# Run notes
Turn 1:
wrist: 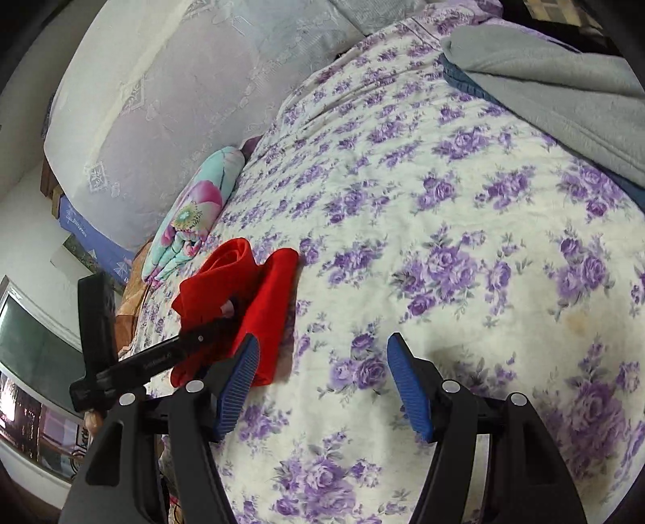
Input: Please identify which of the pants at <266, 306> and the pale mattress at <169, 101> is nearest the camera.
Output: the pants
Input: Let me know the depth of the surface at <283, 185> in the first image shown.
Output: about 486 mm
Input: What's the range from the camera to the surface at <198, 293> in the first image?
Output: about 221 mm
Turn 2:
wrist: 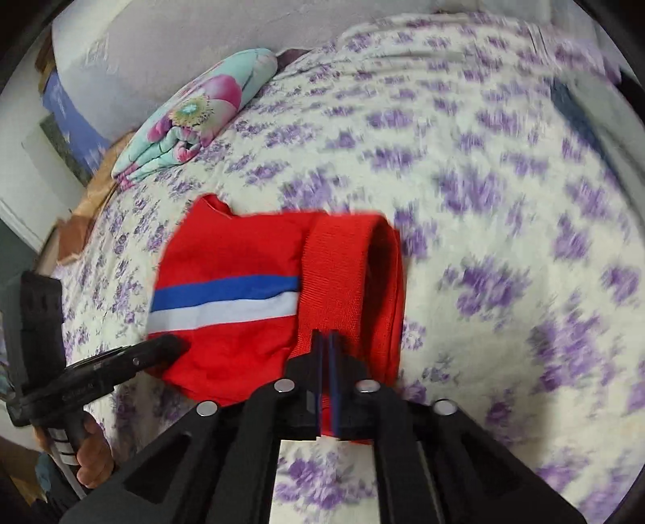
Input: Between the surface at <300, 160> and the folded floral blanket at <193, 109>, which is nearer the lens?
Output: the surface at <300, 160>
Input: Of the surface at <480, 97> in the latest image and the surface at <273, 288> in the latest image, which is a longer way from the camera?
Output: the surface at <480, 97> in the latest image
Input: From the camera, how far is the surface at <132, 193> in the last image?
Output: about 452 mm
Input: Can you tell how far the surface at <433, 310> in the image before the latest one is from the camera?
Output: about 155 mm
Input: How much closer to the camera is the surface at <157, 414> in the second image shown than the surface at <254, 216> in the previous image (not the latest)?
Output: 316 mm
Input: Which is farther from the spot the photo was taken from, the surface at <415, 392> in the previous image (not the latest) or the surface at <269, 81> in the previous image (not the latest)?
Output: the surface at <269, 81> in the previous image (not the latest)
